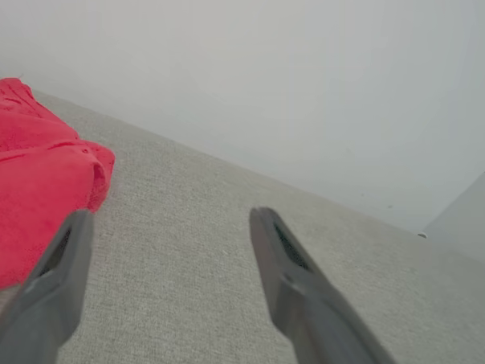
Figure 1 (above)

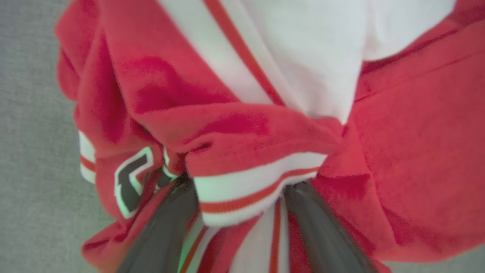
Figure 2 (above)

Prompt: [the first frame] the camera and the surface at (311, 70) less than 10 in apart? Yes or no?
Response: No

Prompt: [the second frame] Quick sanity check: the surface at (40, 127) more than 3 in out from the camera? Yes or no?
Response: Yes

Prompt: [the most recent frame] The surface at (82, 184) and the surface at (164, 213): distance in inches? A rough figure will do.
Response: That's roughly 3 in.

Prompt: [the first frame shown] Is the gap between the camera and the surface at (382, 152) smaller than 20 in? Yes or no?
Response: No

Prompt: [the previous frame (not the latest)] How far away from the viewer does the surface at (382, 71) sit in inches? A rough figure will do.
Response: 23 in.

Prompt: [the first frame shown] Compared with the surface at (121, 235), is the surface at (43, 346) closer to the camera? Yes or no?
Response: Yes

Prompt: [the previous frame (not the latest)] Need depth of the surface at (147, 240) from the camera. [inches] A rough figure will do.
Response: The camera is 12 in from the surface at (147, 240).

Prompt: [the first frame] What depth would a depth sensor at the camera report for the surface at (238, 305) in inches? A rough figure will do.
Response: Around 11 in.

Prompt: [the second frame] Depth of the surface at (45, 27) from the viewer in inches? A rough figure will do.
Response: Its depth is about 4 in.

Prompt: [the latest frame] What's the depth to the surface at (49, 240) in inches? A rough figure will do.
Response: I'd say 4 in.

